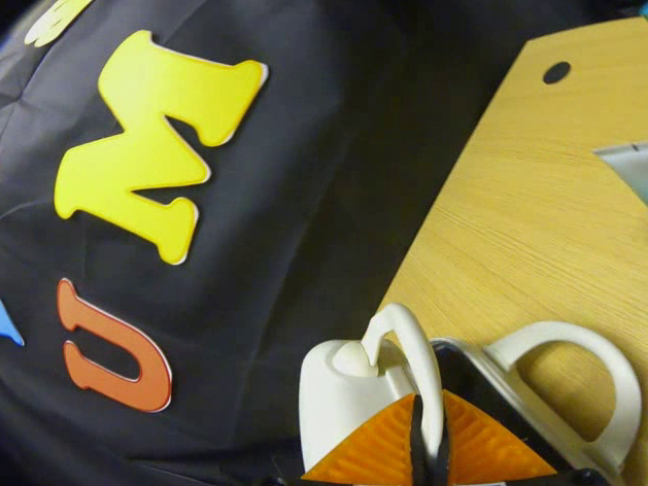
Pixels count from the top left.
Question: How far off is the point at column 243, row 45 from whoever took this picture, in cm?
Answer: approximately 37.6 centimeters

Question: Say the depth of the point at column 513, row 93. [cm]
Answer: approximately 39.0 centimeters

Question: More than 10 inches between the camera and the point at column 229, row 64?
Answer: yes

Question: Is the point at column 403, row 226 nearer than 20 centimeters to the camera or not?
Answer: no

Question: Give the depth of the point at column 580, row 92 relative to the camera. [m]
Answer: approximately 0.259 meters

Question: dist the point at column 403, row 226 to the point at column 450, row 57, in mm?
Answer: approximately 310 millimeters

